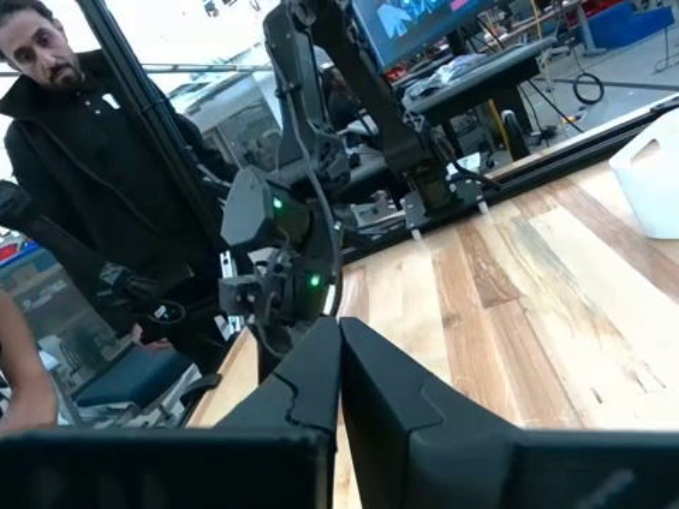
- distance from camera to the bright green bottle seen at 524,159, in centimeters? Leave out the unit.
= can't see any bright green bottle
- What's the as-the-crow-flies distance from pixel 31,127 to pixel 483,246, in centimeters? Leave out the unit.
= 112.0
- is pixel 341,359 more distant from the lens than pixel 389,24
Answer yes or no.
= no
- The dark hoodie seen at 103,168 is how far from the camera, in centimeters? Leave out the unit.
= 115.3
